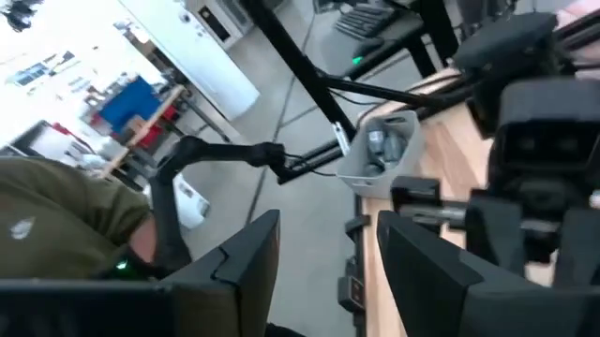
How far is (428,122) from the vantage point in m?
0.746

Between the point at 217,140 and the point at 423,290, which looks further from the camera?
the point at 217,140

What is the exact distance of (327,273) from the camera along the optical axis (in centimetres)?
177.2

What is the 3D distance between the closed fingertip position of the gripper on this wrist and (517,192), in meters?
0.157

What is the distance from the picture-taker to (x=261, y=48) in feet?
19.827

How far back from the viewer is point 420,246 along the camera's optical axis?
0.075m

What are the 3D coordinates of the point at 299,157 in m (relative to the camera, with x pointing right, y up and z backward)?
(-0.004, 0.040, -0.976)

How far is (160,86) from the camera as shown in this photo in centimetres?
454.6

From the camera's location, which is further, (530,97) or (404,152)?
(404,152)

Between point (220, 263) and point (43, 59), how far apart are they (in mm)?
5981

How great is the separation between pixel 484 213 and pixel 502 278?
0.150 m

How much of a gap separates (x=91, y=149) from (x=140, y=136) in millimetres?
727

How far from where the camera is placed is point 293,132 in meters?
3.487

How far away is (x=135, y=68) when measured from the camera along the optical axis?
4.810m

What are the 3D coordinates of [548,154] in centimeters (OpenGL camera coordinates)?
(15.5, 1.0, -18.8)

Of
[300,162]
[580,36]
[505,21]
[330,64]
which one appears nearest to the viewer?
[505,21]

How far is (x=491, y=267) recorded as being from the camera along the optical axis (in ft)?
0.215

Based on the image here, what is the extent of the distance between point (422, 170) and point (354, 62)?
60.5 cm

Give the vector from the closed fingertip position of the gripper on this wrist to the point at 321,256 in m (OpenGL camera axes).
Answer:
(0.117, -0.520, -1.794)

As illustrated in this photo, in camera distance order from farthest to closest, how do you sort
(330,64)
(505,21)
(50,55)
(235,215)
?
(50,55)
(235,215)
(330,64)
(505,21)

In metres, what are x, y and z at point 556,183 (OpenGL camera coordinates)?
(0.159, -0.009, -0.187)

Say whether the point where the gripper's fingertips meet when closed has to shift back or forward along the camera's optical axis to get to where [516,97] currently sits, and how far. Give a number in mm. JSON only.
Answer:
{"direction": "forward", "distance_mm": 74}

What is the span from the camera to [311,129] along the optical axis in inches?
127.79

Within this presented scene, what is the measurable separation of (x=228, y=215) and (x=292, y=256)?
4.062 ft

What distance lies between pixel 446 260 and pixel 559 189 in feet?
0.562

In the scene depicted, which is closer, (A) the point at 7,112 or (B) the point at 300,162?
(B) the point at 300,162

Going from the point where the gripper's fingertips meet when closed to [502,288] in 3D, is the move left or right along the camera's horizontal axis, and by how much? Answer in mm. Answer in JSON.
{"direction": "right", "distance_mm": 27}
